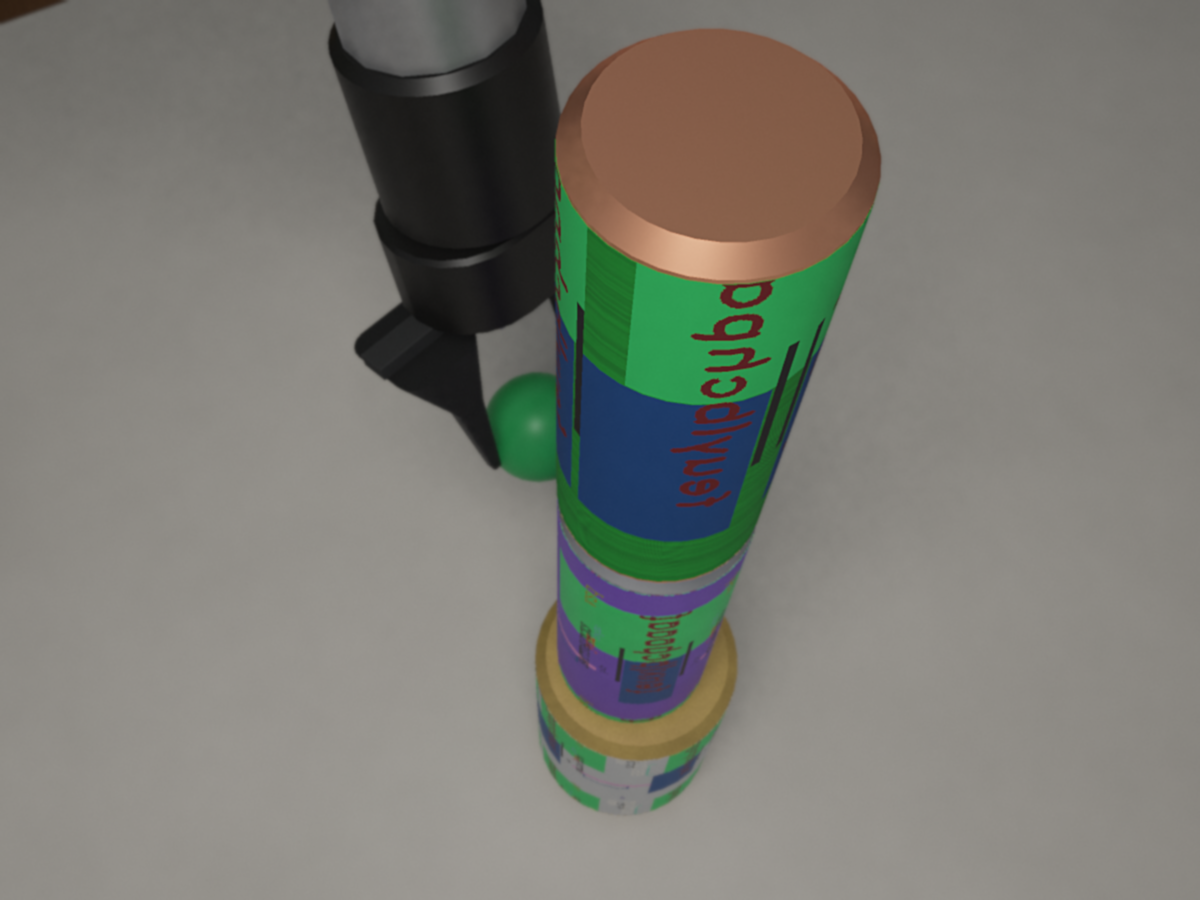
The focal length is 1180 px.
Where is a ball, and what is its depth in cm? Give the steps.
Location: (526, 426)
Endpoints: (521, 375), (521, 478)
Apparent span = 478 - 375 = 103 px
Physical span ≈ 3.9 cm
Depth = focal length × physical span / apparent span = 1180 × 3.9 / 103 = 44.7 cm
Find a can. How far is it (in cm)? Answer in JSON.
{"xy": [695, 285], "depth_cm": 18.1}
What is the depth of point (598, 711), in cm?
40.5
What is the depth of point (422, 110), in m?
0.297
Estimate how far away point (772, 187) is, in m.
0.182
